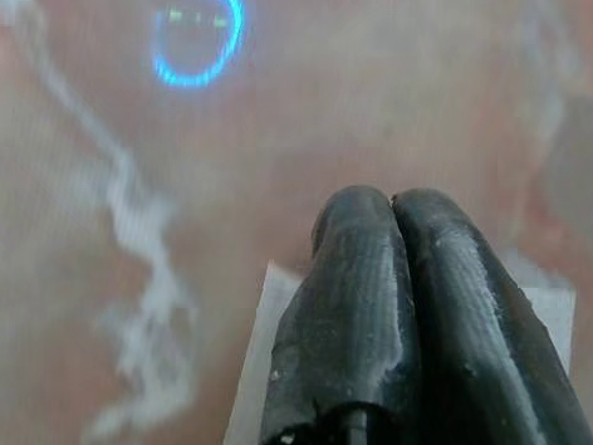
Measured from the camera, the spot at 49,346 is 0.123 m away.
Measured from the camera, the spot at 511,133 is 0.132 m away.
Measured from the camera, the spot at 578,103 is 0.133 m away.
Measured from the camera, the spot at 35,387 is 0.123 m away.
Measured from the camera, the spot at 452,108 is 0.130 m away.
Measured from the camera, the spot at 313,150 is 0.127 m away.
